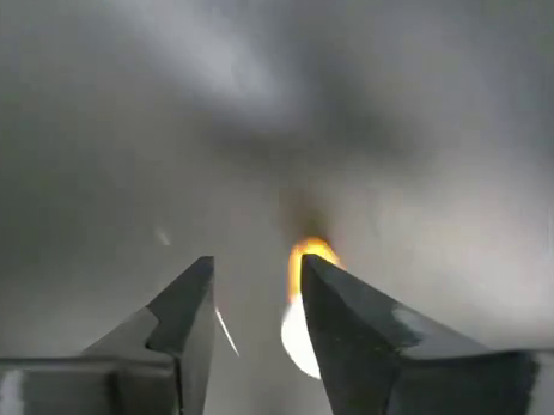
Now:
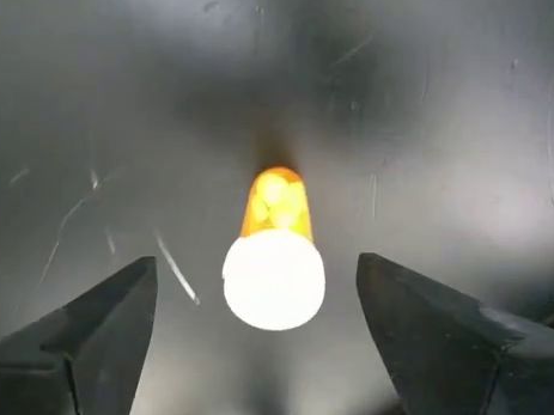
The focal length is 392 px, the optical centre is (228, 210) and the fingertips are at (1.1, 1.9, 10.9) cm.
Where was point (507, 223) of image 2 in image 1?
[513, 296]
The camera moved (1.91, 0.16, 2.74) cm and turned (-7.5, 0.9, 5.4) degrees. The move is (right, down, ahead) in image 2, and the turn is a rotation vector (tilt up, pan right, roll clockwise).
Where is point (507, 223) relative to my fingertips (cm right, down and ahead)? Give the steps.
Match in image 1: (513, 296)
Lens distortion: small
Corrected for the turn = (513, 296) rotated by (7.5, -0.9, -5.4) degrees = (504, 217)
Disparity in y = 217 - 223 = -6 px, too small to triangulate
Depth ≈ 16.4 cm
Right of the camera ≈ 11.9 cm
Down from the camera ≈ 0.6 cm
From the fingertips = (right, down, depth) - fingertips = (11.9, 0.6, 16.4) - (1.1, 1.9, 10.9) = (10.8, -1.3, 5.5) cm
Would the fingertips close on that exact spot? no
